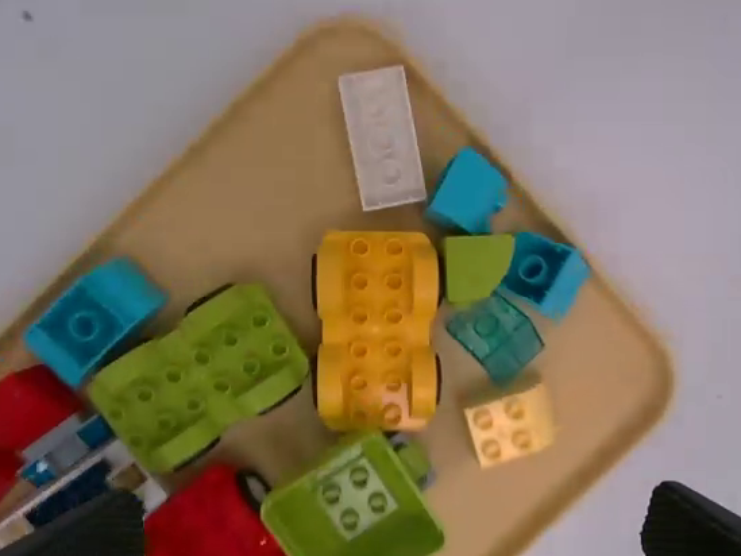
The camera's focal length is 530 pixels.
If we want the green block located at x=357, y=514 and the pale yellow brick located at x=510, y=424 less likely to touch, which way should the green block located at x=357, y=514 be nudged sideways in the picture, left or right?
Left
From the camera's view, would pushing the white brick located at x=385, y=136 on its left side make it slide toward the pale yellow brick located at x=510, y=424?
Yes
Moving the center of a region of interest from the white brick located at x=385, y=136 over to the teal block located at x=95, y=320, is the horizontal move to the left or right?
Left
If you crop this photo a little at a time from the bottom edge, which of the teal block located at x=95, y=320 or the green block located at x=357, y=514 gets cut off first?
The green block
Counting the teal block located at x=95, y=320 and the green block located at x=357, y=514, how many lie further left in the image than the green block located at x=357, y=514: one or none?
One
